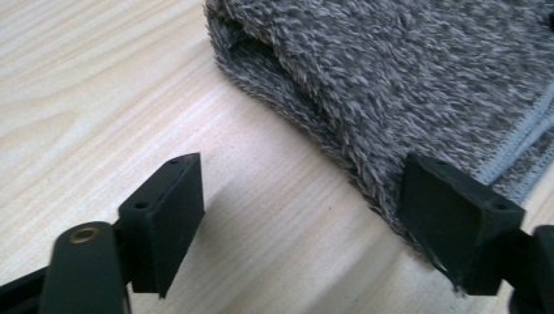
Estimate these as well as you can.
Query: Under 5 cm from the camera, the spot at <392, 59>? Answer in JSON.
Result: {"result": false}
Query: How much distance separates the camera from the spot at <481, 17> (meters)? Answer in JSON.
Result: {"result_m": 0.119}
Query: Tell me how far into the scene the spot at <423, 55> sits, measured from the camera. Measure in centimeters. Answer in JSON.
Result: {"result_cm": 10.8}
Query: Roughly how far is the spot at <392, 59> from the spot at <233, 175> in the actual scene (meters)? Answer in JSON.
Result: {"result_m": 0.075}
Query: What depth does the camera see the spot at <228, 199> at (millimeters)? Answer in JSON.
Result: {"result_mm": 108}
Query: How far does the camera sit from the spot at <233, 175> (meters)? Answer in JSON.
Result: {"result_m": 0.112}
